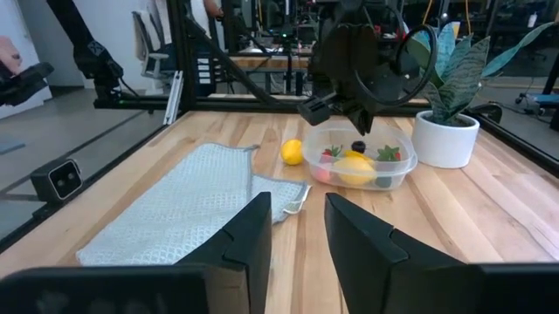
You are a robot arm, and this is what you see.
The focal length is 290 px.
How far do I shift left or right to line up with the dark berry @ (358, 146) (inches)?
Something like 5.0 in to the right.
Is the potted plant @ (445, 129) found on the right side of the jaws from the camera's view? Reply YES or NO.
YES
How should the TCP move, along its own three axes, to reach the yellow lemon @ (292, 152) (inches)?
Move the gripper 0.4 in to the right, 4.0 in down and 13.4 in forward.
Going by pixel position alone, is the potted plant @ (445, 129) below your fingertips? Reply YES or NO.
NO.
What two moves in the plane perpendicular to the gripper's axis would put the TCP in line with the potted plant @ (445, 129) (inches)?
The alignment correction needed for the potted plant @ (445, 129) in gripper coordinates is 10.0 in to the right and 2.4 in down.
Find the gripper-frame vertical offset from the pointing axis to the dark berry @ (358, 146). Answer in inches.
For the arm to point straight at the dark berry @ (358, 146), its up/down shift in gripper coordinates is 4.0 in down.
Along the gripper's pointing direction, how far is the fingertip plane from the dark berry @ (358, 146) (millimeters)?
The dark berry @ (358, 146) is 368 mm ahead.
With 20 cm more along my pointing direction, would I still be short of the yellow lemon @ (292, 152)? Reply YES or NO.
YES
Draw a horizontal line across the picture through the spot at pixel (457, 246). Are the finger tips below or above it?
In the picture, the finger tips are above the spot at pixel (457, 246).
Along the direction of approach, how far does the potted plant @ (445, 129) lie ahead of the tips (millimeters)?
339 mm in the pointing direction.
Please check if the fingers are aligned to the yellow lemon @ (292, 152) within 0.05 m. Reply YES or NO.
NO
